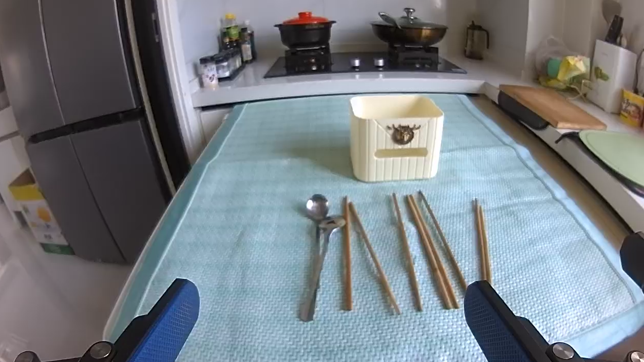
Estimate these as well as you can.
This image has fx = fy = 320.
From this photo, how wide is the cream utensil holder located at x=396, y=133? Answer in a sentence.
From the image, the width of the cream utensil holder located at x=396, y=133 is estimated at 16.3 cm.
How do the cream utensil holder located at x=396, y=133 and the grey fridge located at x=88, y=87 compare, which is closer to the camera? Answer in a sentence.
The nearer to the camera, of the cream utensil holder located at x=396, y=133 and the grey fridge located at x=88, y=87, is the cream utensil holder.
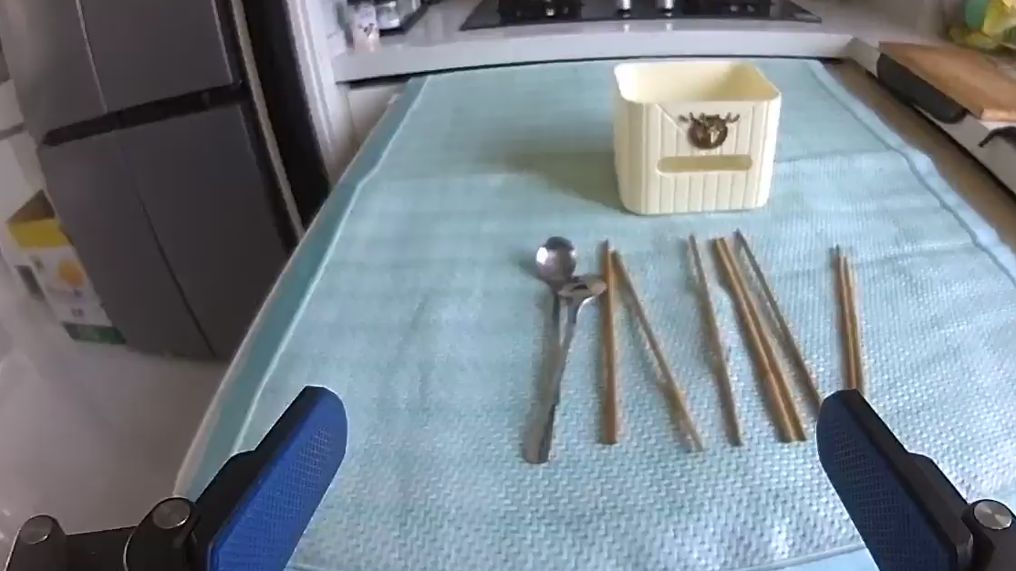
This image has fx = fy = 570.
How do the fridge located at x=150, y=46 and the light blue cloth located at x=408, y=302 compare, which is closer to the camera? Answer in a sentence.
The nearer to the camera, of the fridge located at x=150, y=46 and the light blue cloth located at x=408, y=302, is the light blue cloth.
